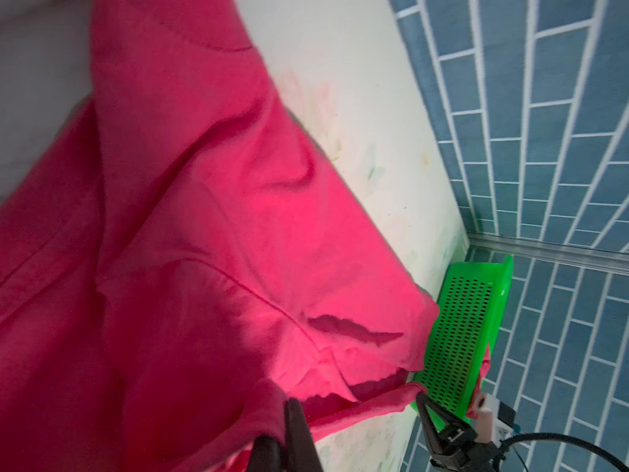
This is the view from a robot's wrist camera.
Q: Please give distance of pixel (x=68, y=334) from pixel (x=68, y=177). (Unit: mm) Just the number.
A: 60
Q: Give a pixel on a magenta t-shirt, and its distance along the optical axis in mm.
A: (x=199, y=245), 122 mm
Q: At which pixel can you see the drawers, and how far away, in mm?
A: not in view
